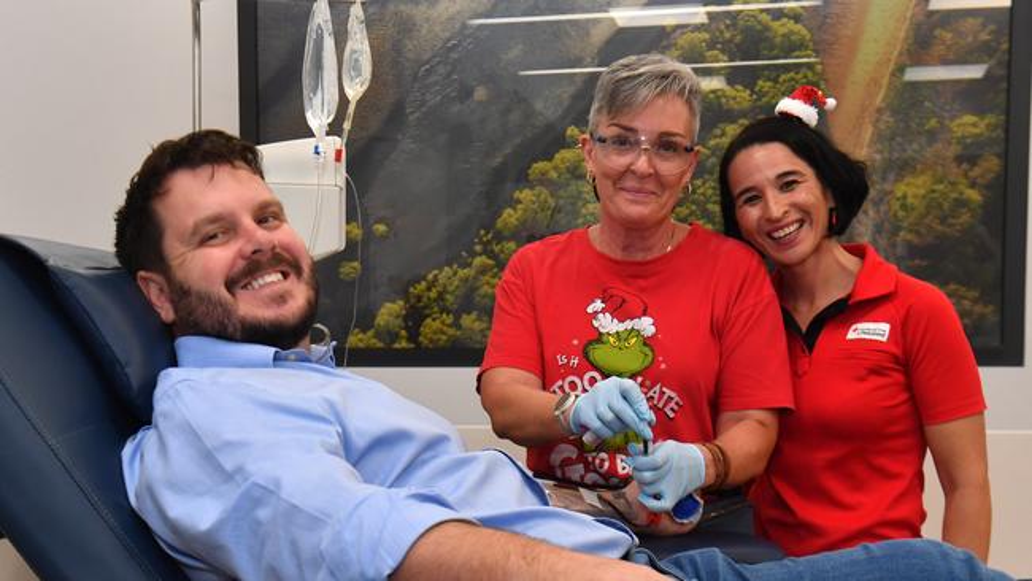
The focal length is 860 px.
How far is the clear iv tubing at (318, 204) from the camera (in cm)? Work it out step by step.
Endpoints: (320, 140), (313, 255)
Actual size ≈ 28.0 cm
Size in pixels = √((320 − 313)² + (255 − 140)²) = 115 px
Depth = focal length × actual size / size in pixels = 860 × 28.0 / 115 = 209.4 cm
